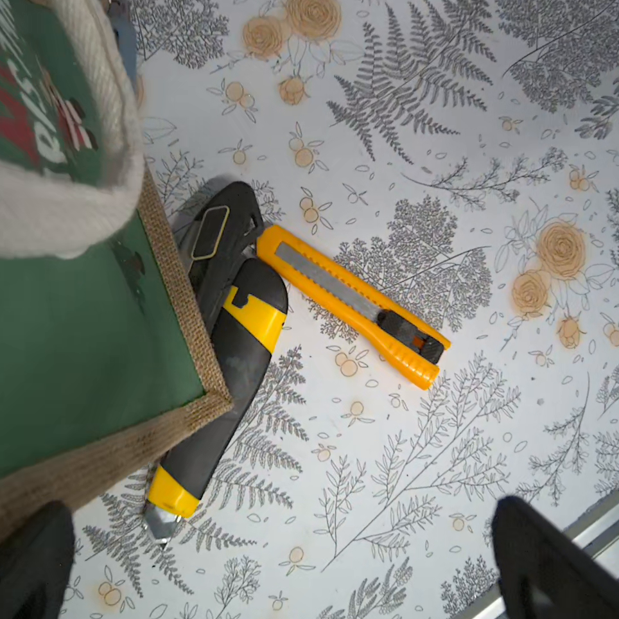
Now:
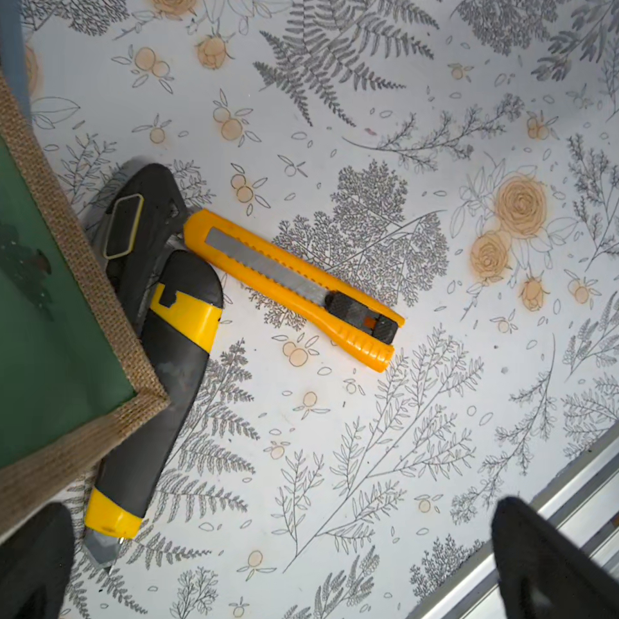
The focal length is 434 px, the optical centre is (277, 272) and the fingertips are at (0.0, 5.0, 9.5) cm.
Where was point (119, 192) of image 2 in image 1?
[207, 204]
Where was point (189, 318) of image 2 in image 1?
[257, 319]
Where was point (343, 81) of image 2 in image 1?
[405, 124]
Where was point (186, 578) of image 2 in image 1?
[232, 565]
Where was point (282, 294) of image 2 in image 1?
[340, 307]
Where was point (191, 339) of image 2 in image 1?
[257, 339]
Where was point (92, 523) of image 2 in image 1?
[155, 498]
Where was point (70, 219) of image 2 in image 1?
[165, 228]
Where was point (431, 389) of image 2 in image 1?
[470, 412]
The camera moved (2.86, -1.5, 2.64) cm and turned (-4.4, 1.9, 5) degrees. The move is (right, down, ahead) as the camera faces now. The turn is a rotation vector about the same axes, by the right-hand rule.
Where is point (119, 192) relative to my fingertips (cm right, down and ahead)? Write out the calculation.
Same point in image 1: (207, 204)
Lens distortion: small
With the camera's turn undone = (207, 204) rotated by (4.4, -1.9, -5) degrees = (184, 176)
Shift in x = 184 − 119 = 65 px
Pixels from centre = 184 − 277 = -93 px
Depth = (focal length × move right − pixels from centre × move ahead) ÷ shift = (434 × 2.86 − (-93) × 2.64) ÷ 65 = (1241.24 − (-245.52)) ÷ 65 = 1486.76 ÷ 65 = 22.9 cm
Right of the camera ≈ -8.3 cm
Down from the camera ≈ -4.0 cm
From the fingertips = (right, down, depth) − fingertips = (-8.3, -4.0, 22.9) − (0.0, 5.0, 9.5) = (-8.3, -9.0, 13.4) cm
Between the fingers? no
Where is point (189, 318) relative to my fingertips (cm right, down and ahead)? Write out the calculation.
Same point in image 1: (257, 319)
Lens distortion: small
With the camera's turn undone = (257, 319) rotated by (4.4, -1.9, -5) degrees = (245, 288)
Shift in x = 245 − 189 = 56 px
Pixels from centre = 245 − 277 = -32 px
Depth = (focal length × move right − pixels from centre × move ahead) ÷ shift = (434 × 2.86 − (-32) × 2.64) ÷ 56 = (1241.24 − (-84.48)) ÷ 56 = 1325.72 ÷ 56 = 23.7 cm
Right of the camera ≈ -4.8 cm
Down from the camera ≈ 2.3 cm
From the fingertips = (right, down, depth) − fingertips = (-4.8, 2.3, 23.7) − (0.0, 5.0, 9.5) = (-4.8, -2.7, 14.2) cm
Between the fingers? no
